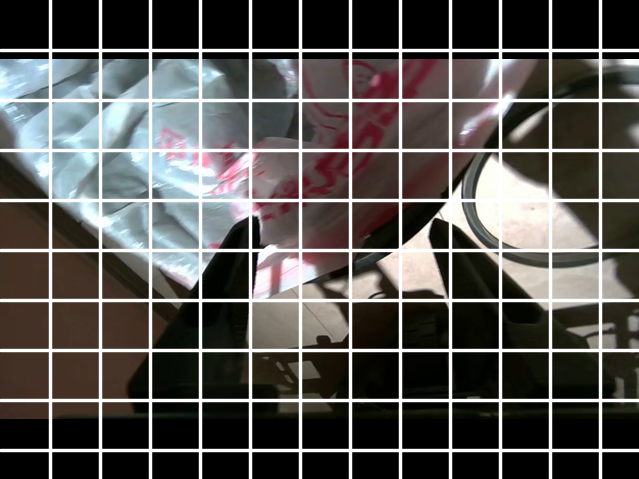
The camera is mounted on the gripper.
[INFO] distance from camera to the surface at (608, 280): 44.2cm.
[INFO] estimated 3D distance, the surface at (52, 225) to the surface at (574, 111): 81.7cm.
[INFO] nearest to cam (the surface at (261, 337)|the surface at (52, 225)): The surface at (52, 225).
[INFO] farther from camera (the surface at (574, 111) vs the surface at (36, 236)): The surface at (36, 236).
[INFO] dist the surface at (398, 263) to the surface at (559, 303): 24.6cm.
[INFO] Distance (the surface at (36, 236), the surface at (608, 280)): 90.7cm.
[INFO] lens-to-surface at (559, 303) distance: 48.2cm.
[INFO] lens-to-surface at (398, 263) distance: 52.7cm.
